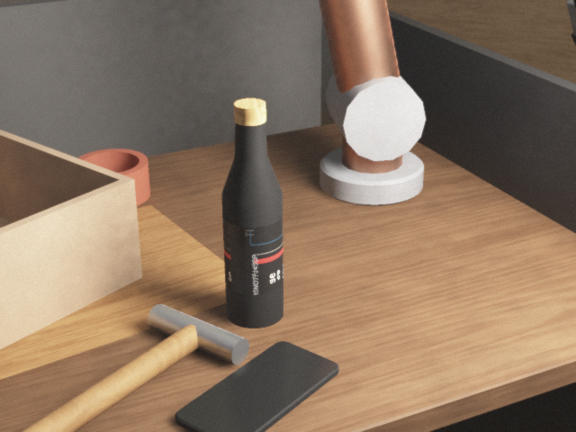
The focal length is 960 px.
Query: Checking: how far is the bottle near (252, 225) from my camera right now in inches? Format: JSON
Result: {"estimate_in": 36.7}
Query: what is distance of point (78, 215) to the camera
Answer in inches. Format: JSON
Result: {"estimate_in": 38.6}
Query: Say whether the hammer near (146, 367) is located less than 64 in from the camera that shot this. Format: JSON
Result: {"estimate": true}
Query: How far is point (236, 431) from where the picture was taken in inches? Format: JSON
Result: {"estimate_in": 32.3}
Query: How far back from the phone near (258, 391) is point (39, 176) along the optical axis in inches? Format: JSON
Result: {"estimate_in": 10.1}
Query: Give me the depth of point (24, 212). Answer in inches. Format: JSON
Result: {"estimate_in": 46.3}
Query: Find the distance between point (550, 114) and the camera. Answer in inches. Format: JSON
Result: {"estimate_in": 46.1}
